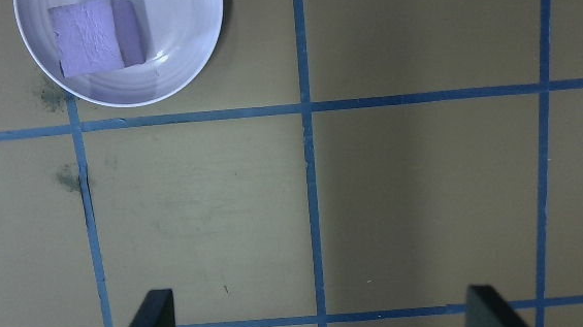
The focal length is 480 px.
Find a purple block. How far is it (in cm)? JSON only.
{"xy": [96, 32], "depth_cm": 41.6}
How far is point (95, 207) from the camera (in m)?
0.508
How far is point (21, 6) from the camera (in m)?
0.449
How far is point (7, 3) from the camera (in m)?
0.471
